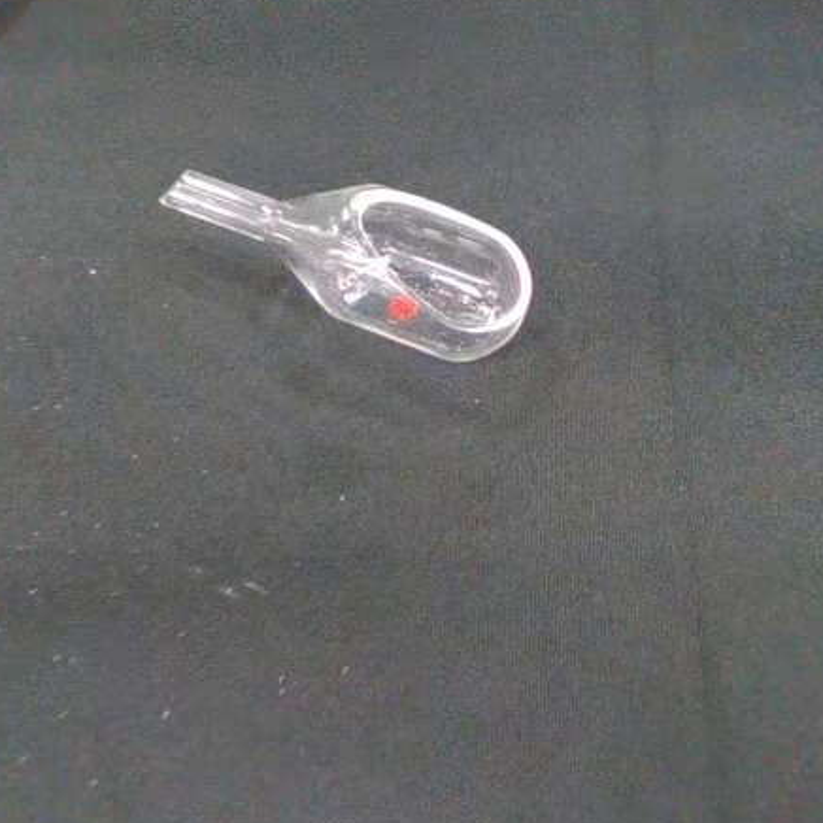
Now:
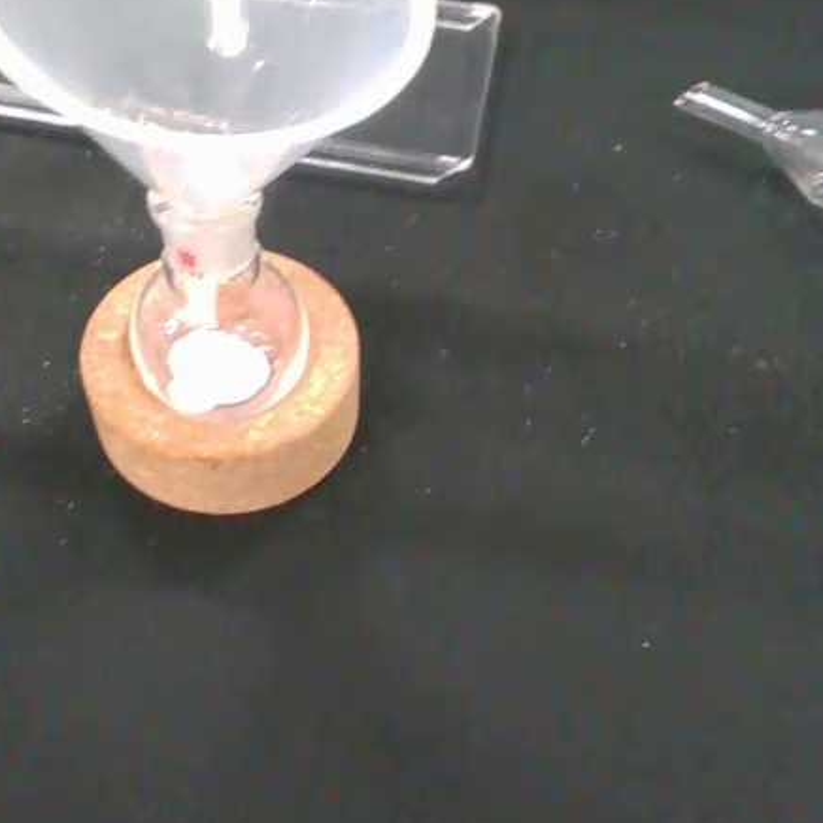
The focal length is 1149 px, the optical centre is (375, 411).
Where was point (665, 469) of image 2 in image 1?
[55, 798]
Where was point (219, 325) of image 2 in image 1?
out of view
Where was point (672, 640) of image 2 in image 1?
out of view
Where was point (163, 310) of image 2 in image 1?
out of view
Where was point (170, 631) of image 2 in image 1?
out of view
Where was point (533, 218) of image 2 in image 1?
out of view
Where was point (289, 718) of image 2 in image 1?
out of view
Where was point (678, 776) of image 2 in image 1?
out of view
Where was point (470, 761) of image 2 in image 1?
out of view
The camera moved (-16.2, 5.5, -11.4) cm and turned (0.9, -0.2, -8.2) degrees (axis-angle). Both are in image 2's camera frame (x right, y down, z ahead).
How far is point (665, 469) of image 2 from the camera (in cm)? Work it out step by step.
In image 1: (55, 798)
Lens distortion: small
With the camera's turn undone = (55, 798) rotated by (-0.9, 0.2, 8.2) degrees = (4, 768)
Disparity in x = 4 - 665 = -661 px
Pixels from centre = 4 - 375 = -371 px
Depth = (focal length * move right - pixels from centre * move ahead) / disparity = (1149 * (-16.2) - (-371) * (-11.4)) / (-661) = (-18613.8 - 4229.4) / (-661) = -22843.2 / (-661) = 34.6 cm
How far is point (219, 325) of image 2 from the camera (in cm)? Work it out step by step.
In image 1: out of view, so can't triangulate
Estimated depth ~ 30.6 cm
